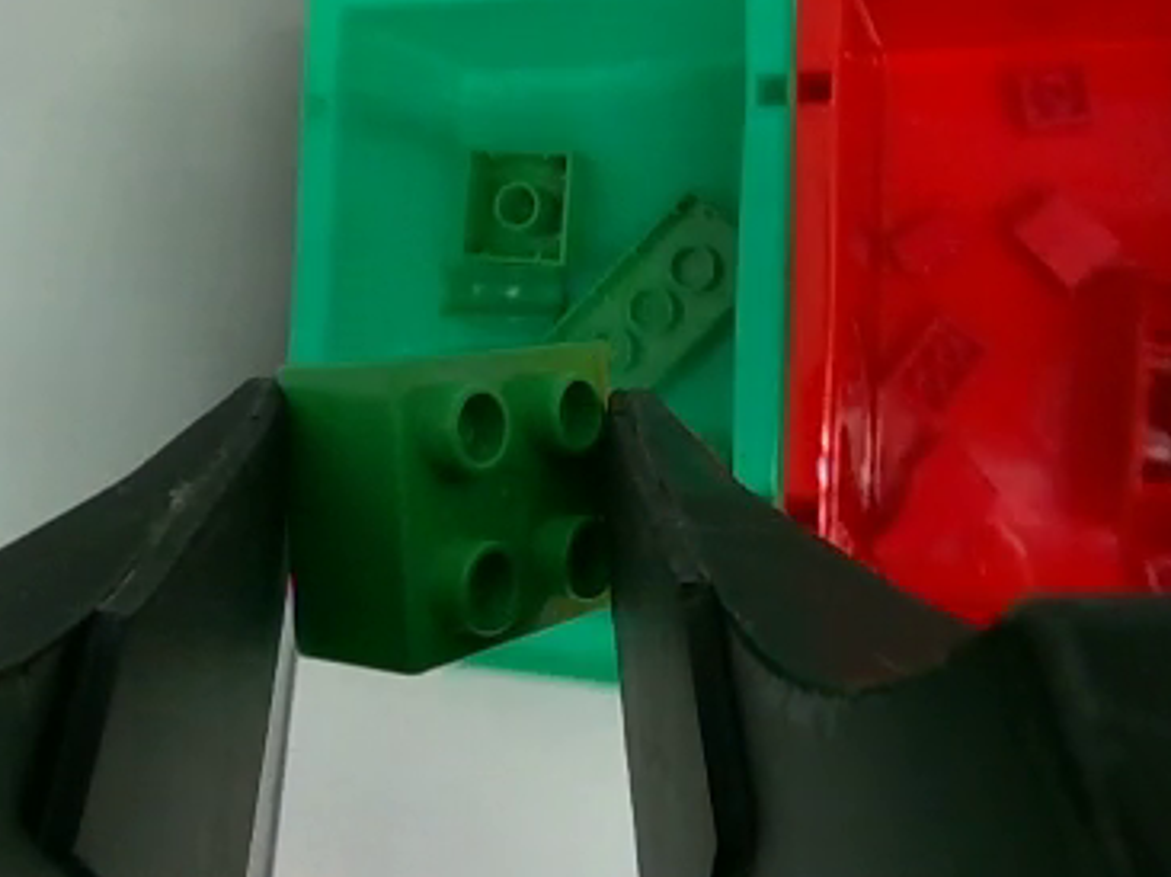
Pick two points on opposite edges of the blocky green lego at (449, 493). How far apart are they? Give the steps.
Actual size ~ 3.0 cm
Edges: (442, 361), (458, 658)
Apparent size = sqrt((458 - 442)**2 + (658 - 361)**2) = 297 px
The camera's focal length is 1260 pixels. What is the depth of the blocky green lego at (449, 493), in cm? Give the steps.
Depth = focal length * actual size / apparent size = 1260 * 3.0 / 297 = 12.7 cm
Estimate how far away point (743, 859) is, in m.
0.06
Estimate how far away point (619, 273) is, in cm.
34.3
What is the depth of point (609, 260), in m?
0.35
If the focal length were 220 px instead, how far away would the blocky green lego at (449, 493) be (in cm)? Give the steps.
Depth = focal length * actual size / apparent size = 220 * 3.0 / 297 = 2.2 cm
